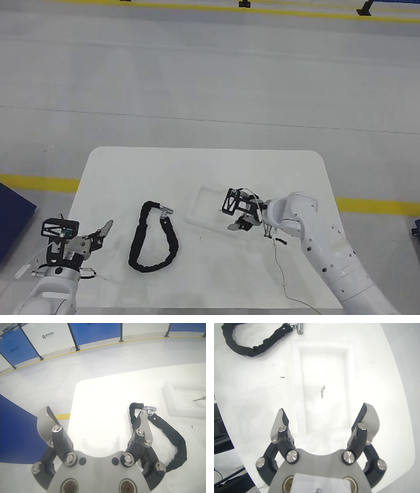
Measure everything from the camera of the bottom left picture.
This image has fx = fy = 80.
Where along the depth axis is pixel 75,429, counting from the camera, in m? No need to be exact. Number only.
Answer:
0.33
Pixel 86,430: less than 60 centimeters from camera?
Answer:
yep
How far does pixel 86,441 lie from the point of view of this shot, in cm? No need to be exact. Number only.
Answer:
29
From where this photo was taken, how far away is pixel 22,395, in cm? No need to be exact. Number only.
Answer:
167
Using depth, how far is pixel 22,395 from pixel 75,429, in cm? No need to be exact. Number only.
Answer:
219
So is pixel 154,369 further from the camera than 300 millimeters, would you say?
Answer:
yep
